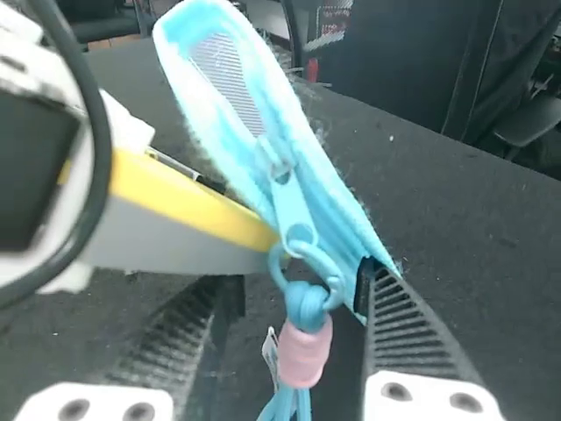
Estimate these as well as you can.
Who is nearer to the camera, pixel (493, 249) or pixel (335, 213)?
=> pixel (335, 213)
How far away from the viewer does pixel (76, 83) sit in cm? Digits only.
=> 6.9
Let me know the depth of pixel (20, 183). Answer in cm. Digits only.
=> 7.0
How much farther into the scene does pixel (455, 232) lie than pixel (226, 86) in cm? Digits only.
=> 20.9
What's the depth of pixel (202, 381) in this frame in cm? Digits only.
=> 8.6
